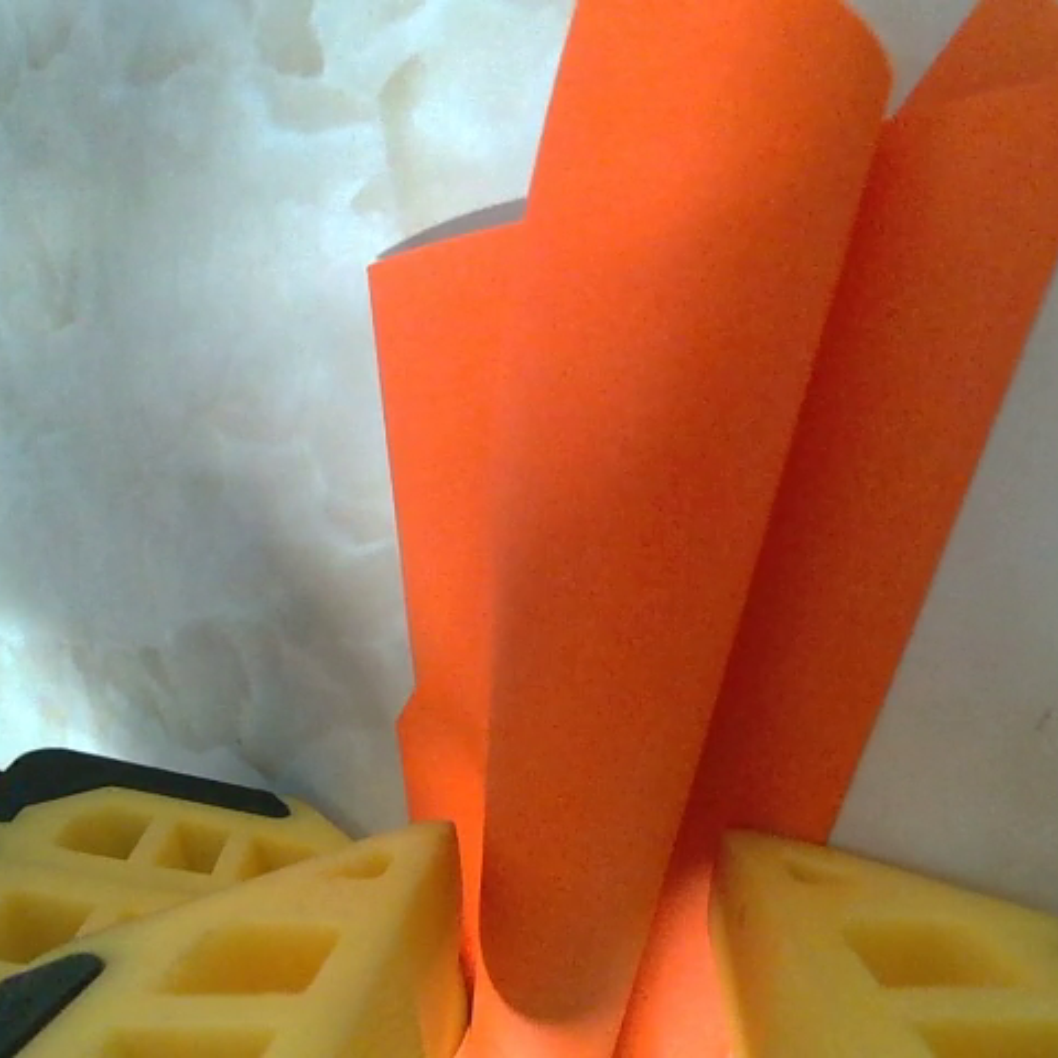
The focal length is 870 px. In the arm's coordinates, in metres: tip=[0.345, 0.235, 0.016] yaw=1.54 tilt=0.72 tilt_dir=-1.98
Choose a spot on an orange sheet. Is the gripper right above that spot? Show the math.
Orange sheet: pixel (638, 457)
Spot straight below the gripper: (603, 866)
Offset right in the image ≈ 0.015 m
Offset up in the image ≈ 0.046 m
Image right, in the arm's axes = (cos(yaw), sin(yaw)) = (cos(1.54), sin(1.54)) = (0.031, 1.000)
Image up, in the arm's axes = (-sin(yaw), cos(yaw)) = (-1.000, 0.031)
Move = offset right × image right + offset up × image up = 0.015 × (0.031, 1.000) + 0.046 × (-1.000, 0.031) = (-0.046, 0.016) m
Target = tip + move = (0.345, 0.235) + (-0.046, 0.016) = (0.299, 0.251) m
Distance to move = √((-0.046)² + 0.016²) = 0.049 m
Lined up (within 0.02 m)? 0.049 ≥ 0.02, so no
